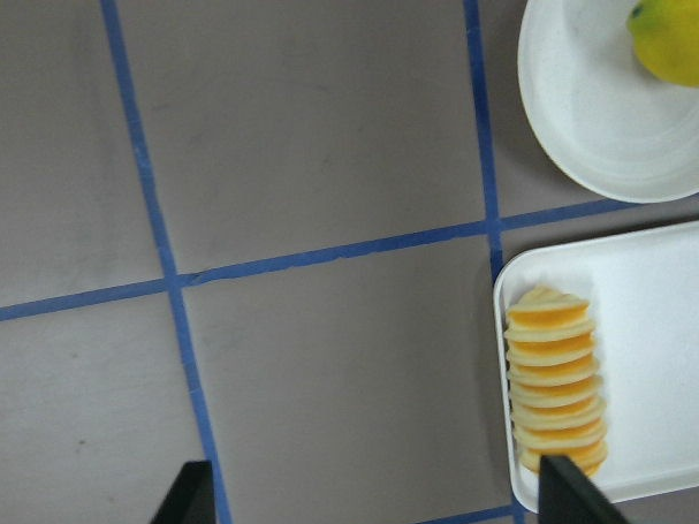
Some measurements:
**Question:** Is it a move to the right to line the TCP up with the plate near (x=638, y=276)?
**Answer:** yes

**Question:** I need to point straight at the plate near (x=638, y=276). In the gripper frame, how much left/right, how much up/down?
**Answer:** right 221 mm, up 29 mm

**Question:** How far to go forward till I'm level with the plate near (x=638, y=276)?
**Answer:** ~254 mm

